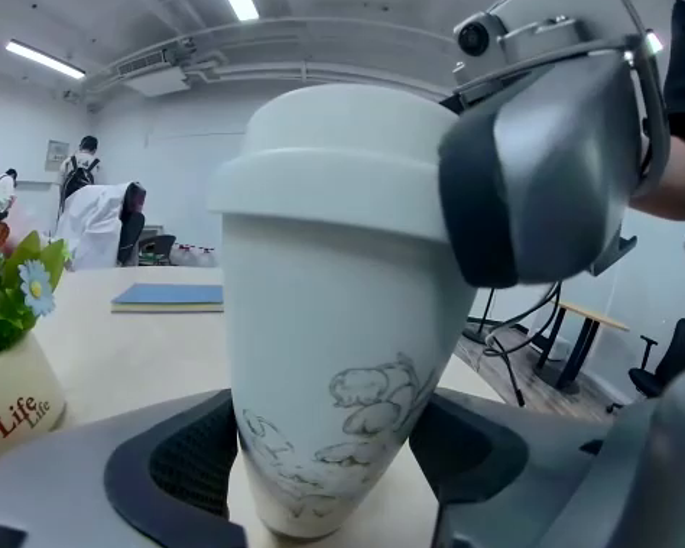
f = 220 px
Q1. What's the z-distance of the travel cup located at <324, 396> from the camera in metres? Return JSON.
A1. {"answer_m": 0.039}

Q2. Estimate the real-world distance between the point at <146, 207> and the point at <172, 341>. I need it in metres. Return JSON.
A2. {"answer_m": 3.968}

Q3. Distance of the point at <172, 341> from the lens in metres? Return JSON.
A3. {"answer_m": 0.242}

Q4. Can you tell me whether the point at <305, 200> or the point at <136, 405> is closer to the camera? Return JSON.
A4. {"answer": "point at <305, 200>"}

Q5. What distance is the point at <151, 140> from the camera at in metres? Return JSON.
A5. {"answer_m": 2.519}

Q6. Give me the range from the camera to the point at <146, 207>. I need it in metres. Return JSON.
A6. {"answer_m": 2.687}

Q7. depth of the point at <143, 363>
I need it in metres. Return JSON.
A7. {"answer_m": 0.186}

